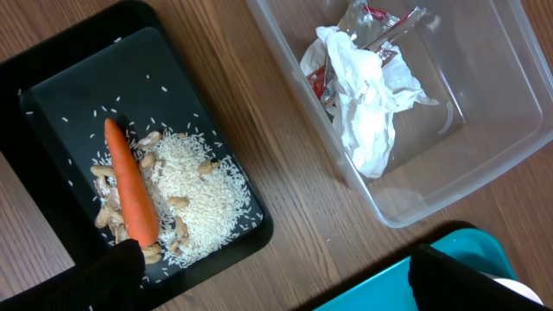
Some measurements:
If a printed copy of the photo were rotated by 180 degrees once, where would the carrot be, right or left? right
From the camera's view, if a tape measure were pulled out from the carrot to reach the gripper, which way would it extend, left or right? right
